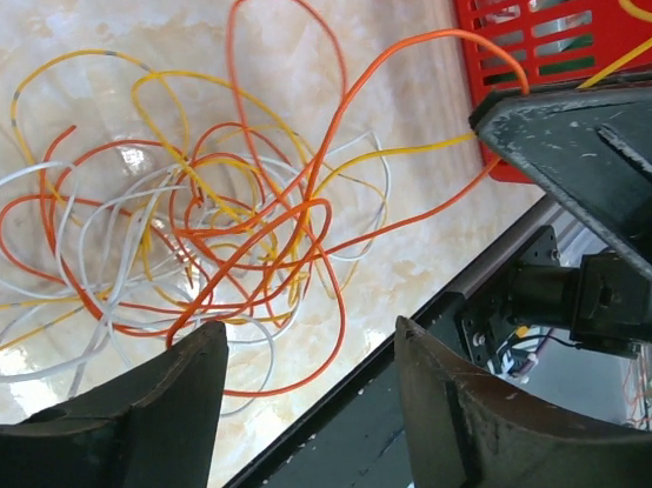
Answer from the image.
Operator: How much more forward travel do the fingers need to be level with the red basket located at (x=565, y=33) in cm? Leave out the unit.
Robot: 27.2
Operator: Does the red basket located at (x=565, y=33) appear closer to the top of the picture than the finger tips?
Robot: yes
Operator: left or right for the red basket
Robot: right
